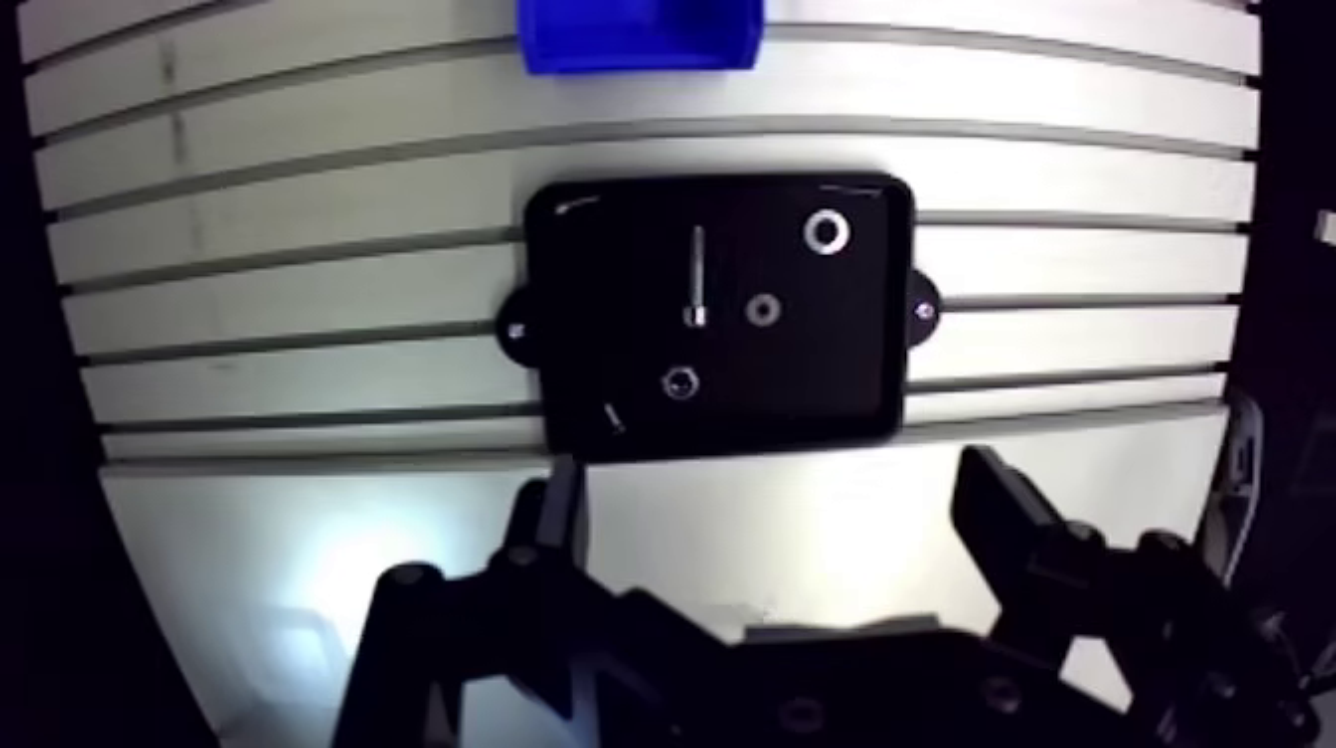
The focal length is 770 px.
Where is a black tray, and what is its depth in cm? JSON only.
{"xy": [845, 369], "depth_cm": 41.5}
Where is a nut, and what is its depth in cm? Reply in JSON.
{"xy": [682, 382], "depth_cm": 41.5}
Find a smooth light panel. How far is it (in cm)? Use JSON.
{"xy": [398, 540], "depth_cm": 45.0}
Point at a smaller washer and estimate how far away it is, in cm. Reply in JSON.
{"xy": [762, 309], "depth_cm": 40.2}
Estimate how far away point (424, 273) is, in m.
0.400
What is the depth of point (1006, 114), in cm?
36.6
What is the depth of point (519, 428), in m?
0.434
